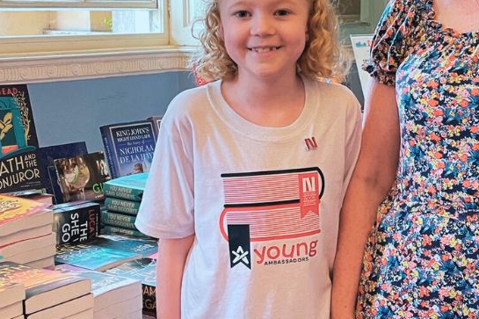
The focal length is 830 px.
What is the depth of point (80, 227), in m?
1.792
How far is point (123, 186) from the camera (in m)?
1.840
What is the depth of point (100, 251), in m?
1.719
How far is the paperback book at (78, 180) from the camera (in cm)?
191.1
